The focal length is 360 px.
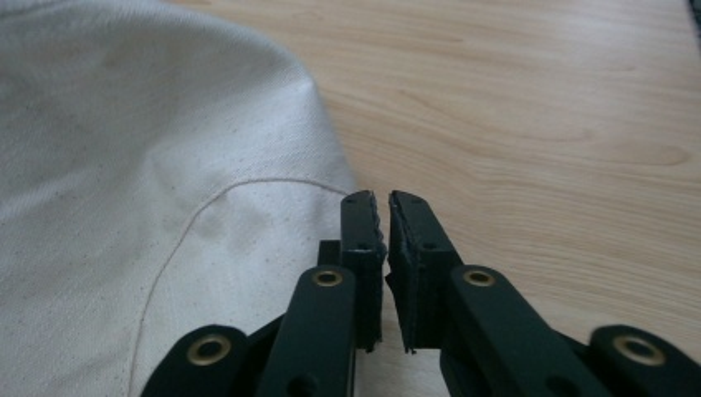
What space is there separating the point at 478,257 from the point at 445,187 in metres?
0.035

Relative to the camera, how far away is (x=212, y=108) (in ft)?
0.528

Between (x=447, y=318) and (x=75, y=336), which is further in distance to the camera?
(x=75, y=336)

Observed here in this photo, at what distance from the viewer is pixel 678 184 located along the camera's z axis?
0.527 ft

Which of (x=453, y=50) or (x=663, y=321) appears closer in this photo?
(x=663, y=321)

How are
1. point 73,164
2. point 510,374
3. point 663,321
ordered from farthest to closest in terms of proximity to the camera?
1. point 73,164
2. point 663,321
3. point 510,374

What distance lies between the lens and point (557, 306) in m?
0.132

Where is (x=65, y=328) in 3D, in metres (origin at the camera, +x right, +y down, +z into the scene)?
(-0.105, 0.048, 0.132)

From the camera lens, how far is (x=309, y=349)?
52 millimetres

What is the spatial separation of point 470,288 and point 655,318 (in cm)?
11.1

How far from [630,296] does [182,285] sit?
0.163m

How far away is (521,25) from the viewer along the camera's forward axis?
0.231 meters

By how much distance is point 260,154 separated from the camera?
0.151 meters

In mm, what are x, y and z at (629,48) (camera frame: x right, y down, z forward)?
(169, -90, 215)

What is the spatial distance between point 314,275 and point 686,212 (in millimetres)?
172

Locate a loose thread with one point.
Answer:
(210,200)

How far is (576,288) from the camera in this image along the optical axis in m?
0.136

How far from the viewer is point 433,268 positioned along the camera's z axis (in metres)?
0.076
